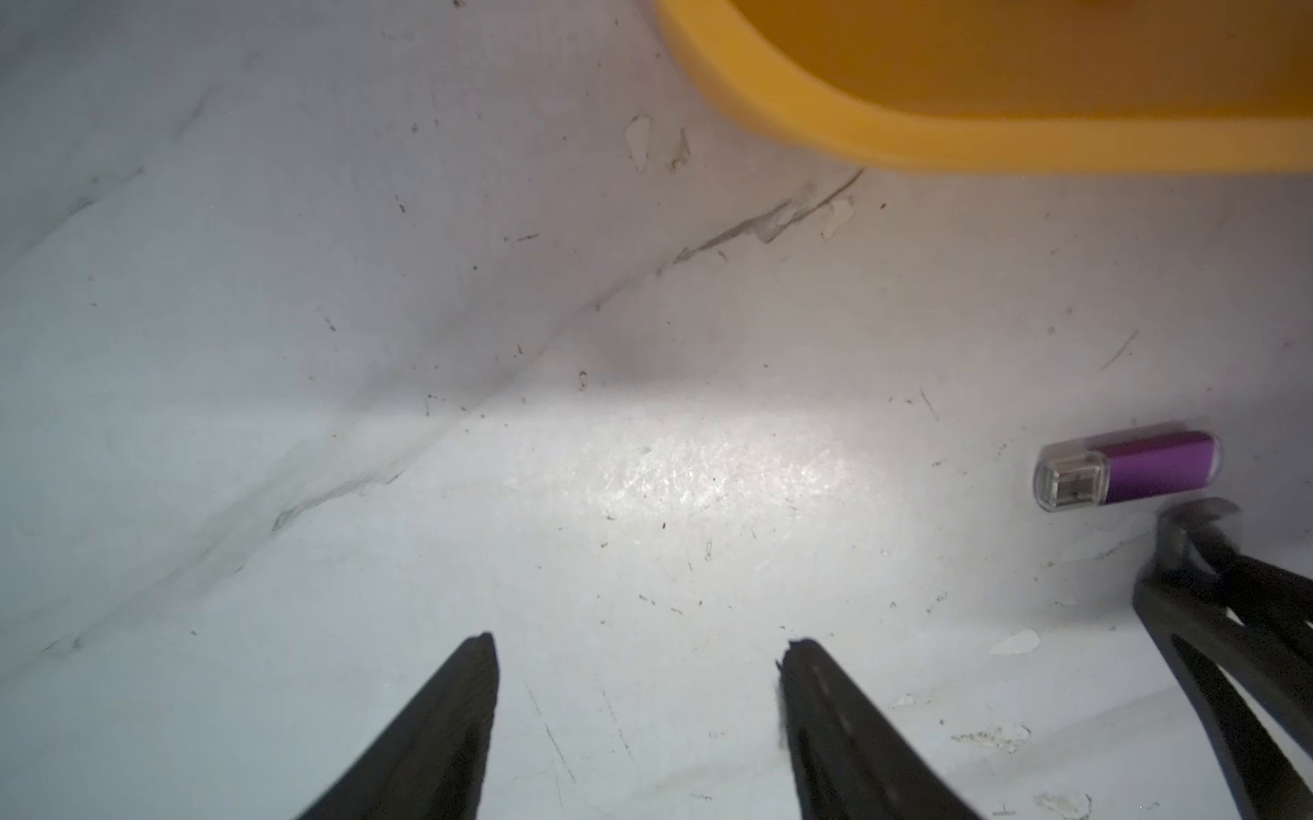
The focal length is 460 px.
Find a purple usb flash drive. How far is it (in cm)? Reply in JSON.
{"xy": [1173, 462], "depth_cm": 13.9}
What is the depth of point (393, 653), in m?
0.171
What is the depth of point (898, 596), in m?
0.163
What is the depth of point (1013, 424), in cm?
14.2
